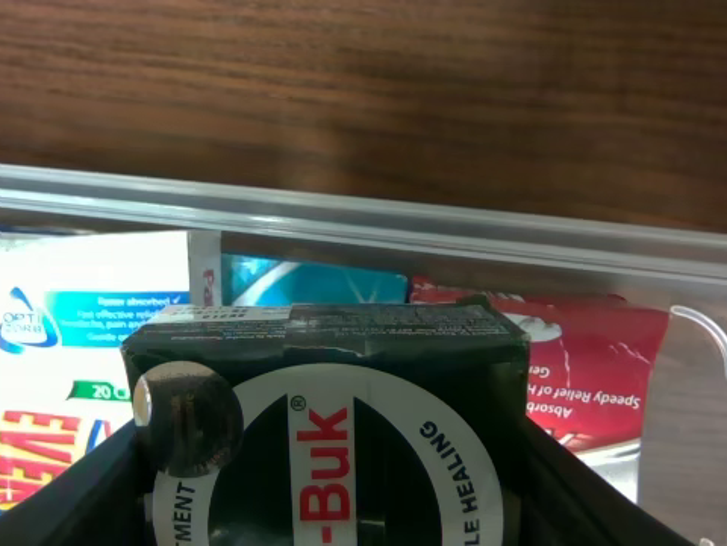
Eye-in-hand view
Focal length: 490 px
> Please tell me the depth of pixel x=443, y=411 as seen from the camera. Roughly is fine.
I'd say 7 cm.
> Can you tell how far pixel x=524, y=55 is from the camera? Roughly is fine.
Depth: 17 cm.
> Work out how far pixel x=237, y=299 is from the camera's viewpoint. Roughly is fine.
Close to 15 cm.
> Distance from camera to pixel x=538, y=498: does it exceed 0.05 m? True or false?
True.
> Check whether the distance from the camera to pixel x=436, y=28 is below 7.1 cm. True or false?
False.
